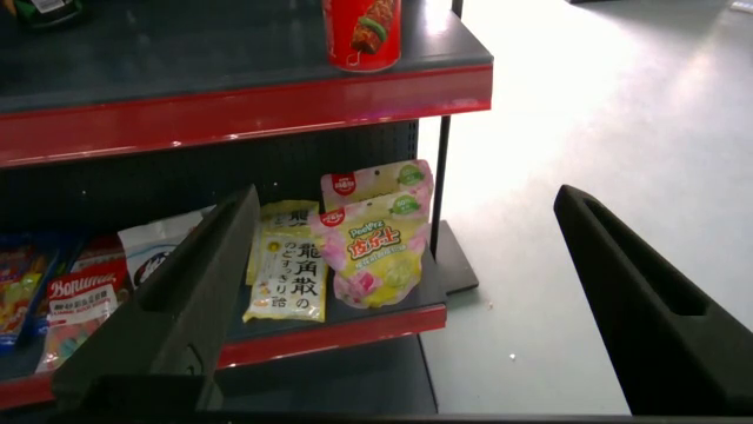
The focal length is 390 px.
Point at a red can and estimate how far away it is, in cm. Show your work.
Position in the image: (361, 21)
Endpoints: (327, 35), (399, 35)
Span in the image = 399 - 327 = 72 px
True span ≈ 5.9 cm
Depth = focal length × true span / span in the image = 390 × 5.9 / 72 = 32.0 cm
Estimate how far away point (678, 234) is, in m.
1.494
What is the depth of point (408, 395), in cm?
94.4
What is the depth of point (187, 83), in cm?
31.4
